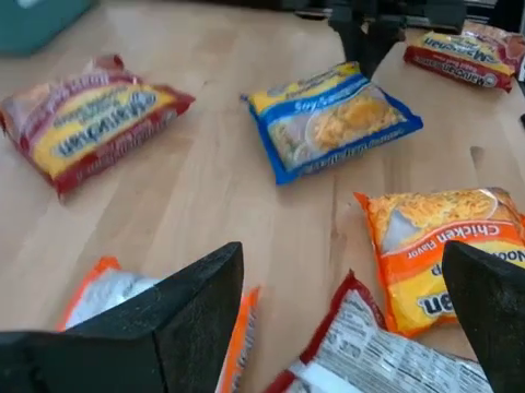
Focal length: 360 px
Q1. Distance between end-effector fingertips and the orange Chicken packet located at (418, 262)?
A1. 155 millimeters

